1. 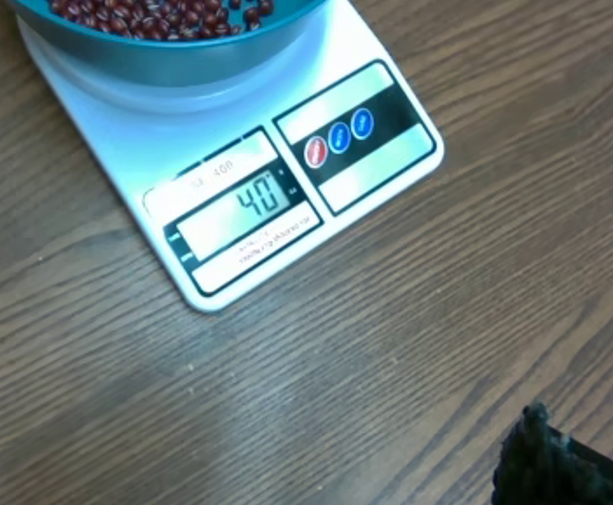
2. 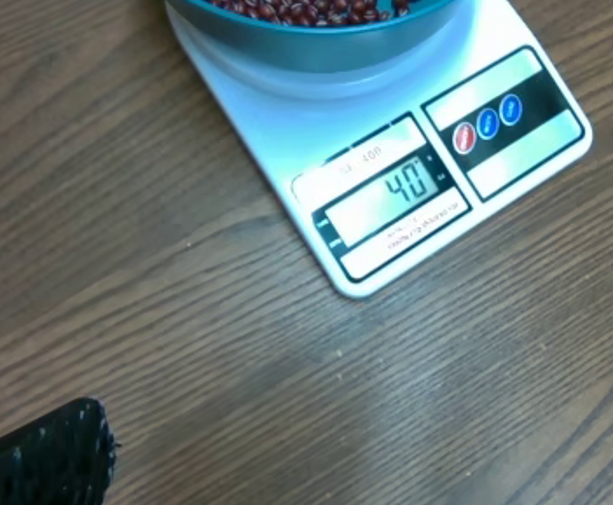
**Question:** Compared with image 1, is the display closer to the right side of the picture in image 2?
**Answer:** yes

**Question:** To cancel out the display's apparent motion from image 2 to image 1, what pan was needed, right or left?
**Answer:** left

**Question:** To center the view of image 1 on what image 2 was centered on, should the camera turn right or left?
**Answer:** left

